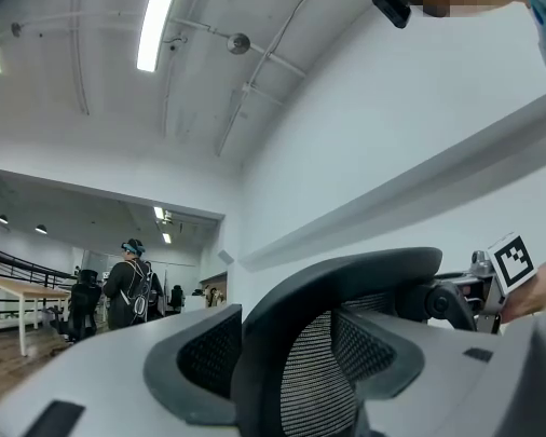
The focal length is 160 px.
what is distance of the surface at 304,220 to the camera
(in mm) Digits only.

958

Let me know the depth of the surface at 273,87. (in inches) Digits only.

62.9

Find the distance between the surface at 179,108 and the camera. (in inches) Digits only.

72.7

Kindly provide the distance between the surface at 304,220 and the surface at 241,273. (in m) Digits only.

1.327

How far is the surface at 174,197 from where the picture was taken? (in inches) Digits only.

80.9

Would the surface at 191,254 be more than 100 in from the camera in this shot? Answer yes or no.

yes

